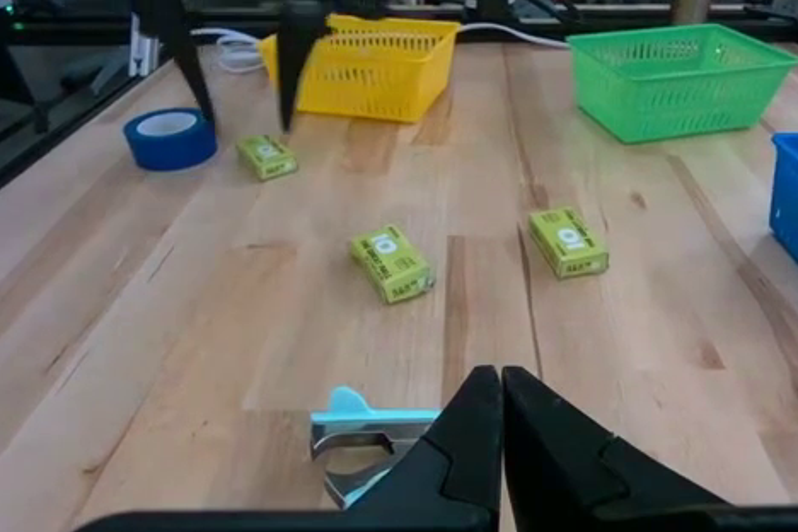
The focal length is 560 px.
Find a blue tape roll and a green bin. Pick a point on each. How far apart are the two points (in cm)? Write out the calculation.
Blue tape roll: pixel (171, 135), depth ≈ 40.2 cm
Green bin: pixel (682, 80), depth ≈ 40.6 cm
Offset across the image ≈ 37.6 cm
Depth offset = 40.6 − 40.2 = 0.4 cm
Total distance = √(offset across the image² + depth offset²) = √(37.6² + 0.4²) = 37.6 cm
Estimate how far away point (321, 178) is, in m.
0.400
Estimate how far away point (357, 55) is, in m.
0.439
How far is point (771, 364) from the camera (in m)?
0.259
